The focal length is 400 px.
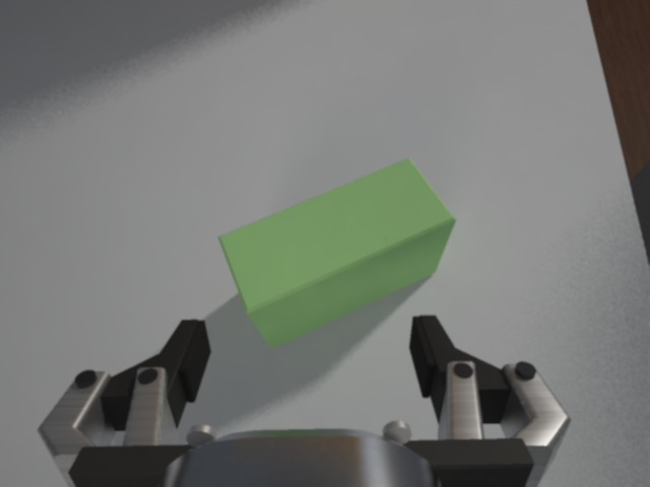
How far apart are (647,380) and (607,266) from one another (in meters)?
0.062

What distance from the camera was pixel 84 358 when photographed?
22.4cm

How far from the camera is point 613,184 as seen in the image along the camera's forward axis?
0.832 ft

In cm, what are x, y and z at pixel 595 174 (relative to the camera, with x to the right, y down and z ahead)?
(17.4, -4.5, 25.8)

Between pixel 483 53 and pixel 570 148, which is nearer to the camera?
pixel 570 148

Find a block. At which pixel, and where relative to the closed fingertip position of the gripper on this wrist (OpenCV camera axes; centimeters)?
(337, 251), offset (1.0, -2.4, 5.5)

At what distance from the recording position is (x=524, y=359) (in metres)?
0.207

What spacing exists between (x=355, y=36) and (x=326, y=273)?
0.845 feet

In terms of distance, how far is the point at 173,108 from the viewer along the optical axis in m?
0.317

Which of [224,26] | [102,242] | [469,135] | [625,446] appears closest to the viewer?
[625,446]

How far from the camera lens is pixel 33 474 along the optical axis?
198 millimetres

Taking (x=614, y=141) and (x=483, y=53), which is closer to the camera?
(x=614, y=141)

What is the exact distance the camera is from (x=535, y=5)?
1.135 feet

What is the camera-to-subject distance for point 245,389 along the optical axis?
21.0 cm

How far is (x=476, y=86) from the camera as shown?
30.4cm

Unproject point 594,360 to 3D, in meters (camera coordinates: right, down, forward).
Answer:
(0.137, 0.060, 0.204)

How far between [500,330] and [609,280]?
0.231ft

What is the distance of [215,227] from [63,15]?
31.1 centimetres
